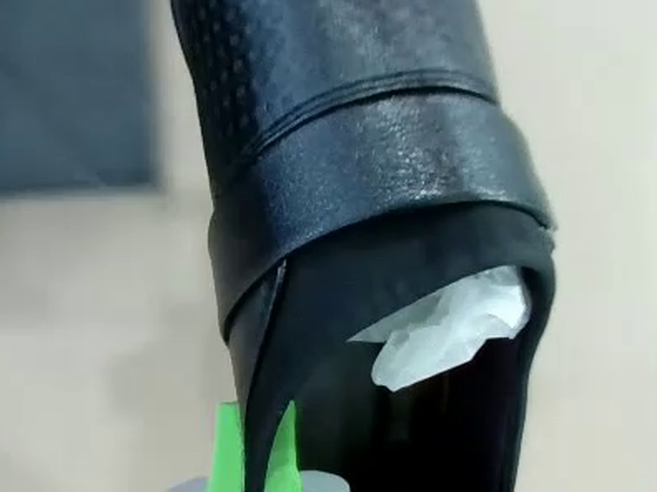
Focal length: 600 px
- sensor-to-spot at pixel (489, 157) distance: 10.9 cm
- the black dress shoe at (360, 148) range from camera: 10.5 cm
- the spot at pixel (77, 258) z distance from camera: 30.7 cm
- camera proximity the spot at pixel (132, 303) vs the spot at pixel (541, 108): the spot at pixel (132, 303)
